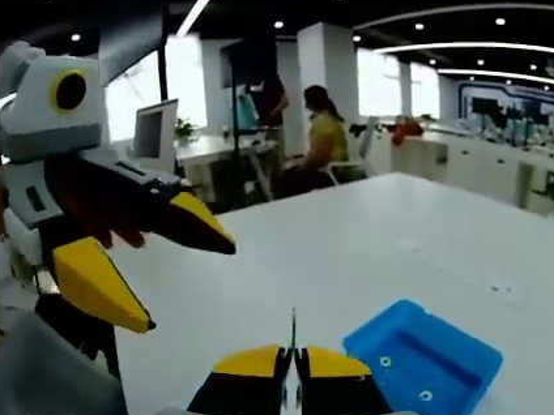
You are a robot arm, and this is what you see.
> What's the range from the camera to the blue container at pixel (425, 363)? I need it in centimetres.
27 cm
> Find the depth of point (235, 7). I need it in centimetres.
321 cm
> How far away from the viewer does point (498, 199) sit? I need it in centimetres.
195 cm
